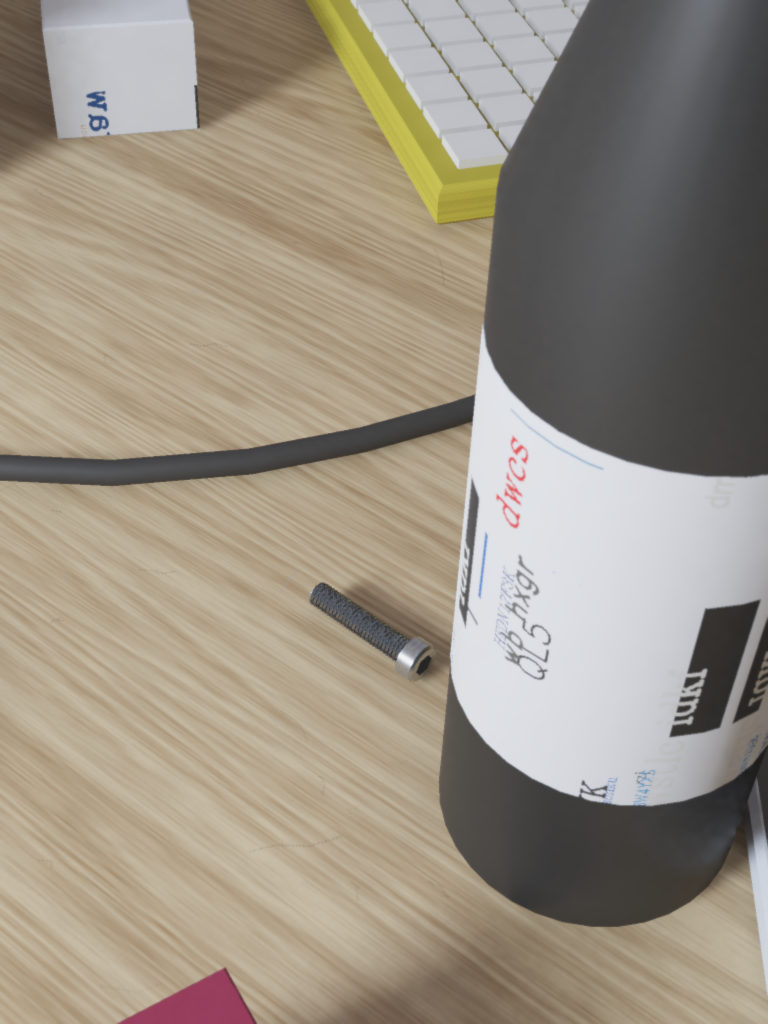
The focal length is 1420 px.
How long would a straight line from the bolt at 376,632 to point 742,18 be, in centimetres?
=> 17.7 cm.
Tell me the distance from the viewpoint to the bolt at 376,632. (in centimetres)
=> 30.8 cm.
Depth of point 647,934 from the viewer, in centimetres?
=> 26.5 cm.
Give me the depth of point 758,416. (in centimetres)
=> 17.9 cm.
